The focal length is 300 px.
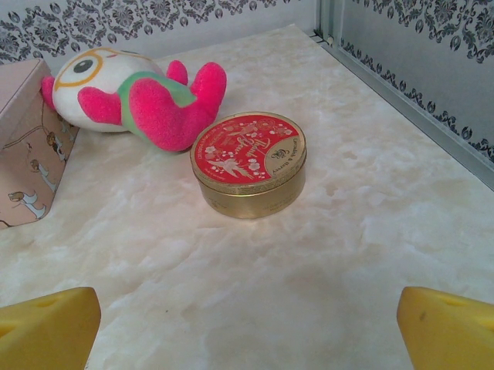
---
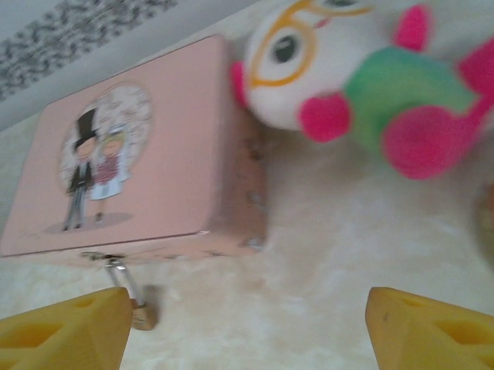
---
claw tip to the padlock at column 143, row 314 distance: 212 millimeters
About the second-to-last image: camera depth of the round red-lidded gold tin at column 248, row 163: 240 millimeters
